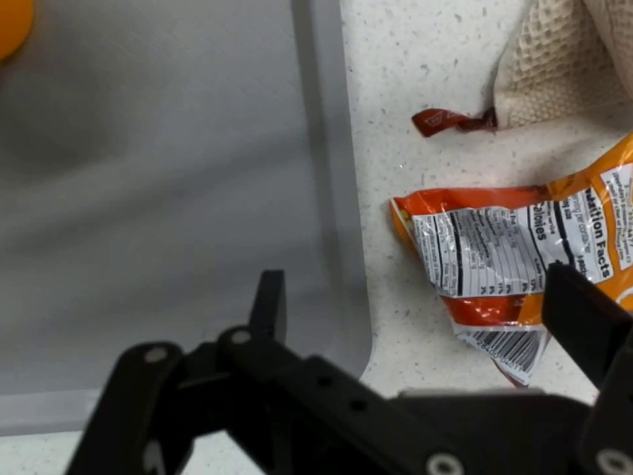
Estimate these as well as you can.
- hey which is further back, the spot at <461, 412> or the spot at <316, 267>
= spot at <316, 267>
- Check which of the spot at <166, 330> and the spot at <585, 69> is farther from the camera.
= spot at <166, 330>
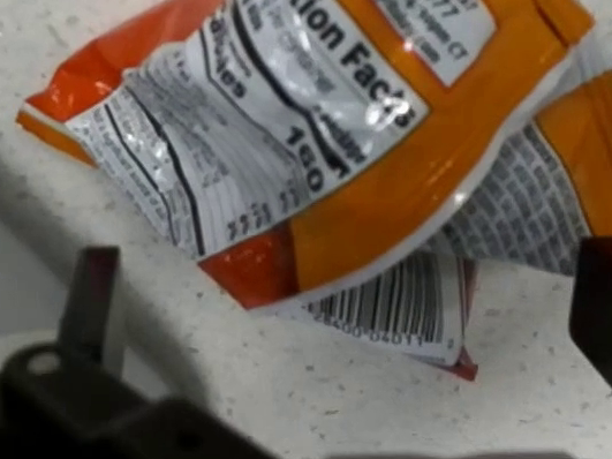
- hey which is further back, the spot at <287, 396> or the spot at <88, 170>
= spot at <287, 396>
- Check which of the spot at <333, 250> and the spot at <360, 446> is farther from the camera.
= spot at <360, 446>
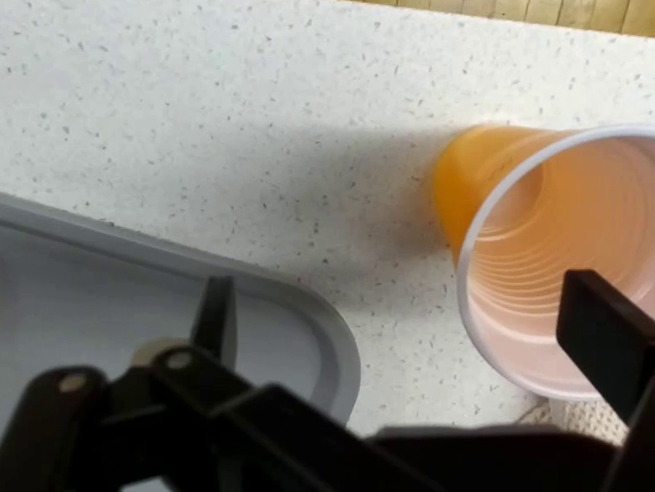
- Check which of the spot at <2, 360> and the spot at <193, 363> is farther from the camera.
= spot at <2, 360>
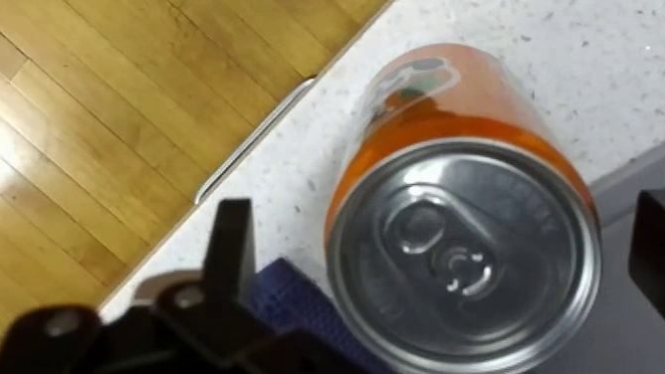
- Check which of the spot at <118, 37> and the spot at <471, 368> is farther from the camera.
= spot at <118, 37>
